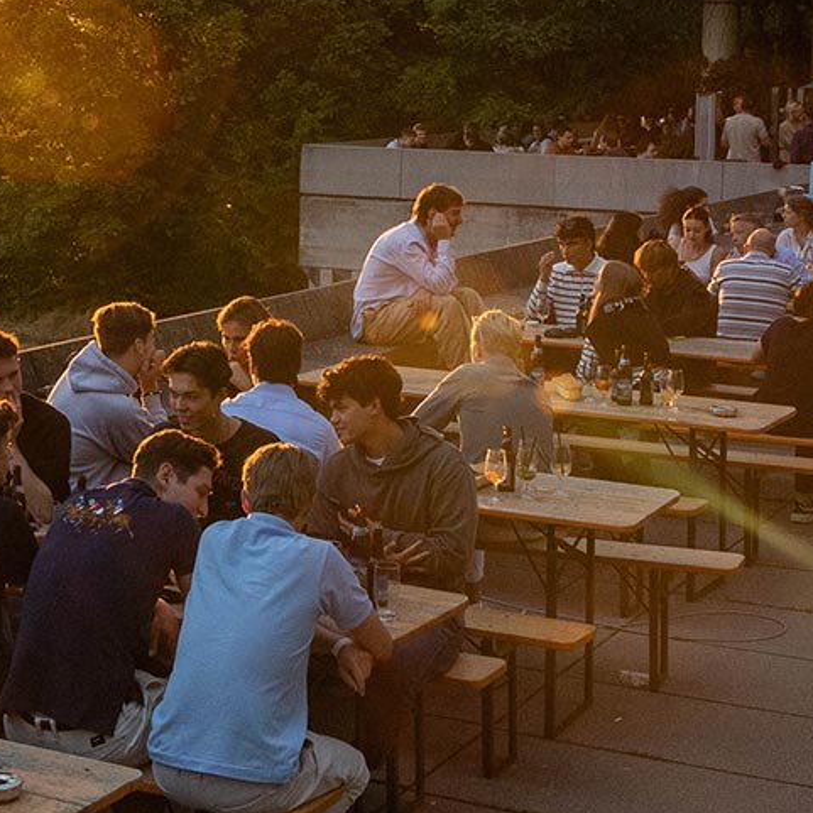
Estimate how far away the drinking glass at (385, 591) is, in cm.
682.0
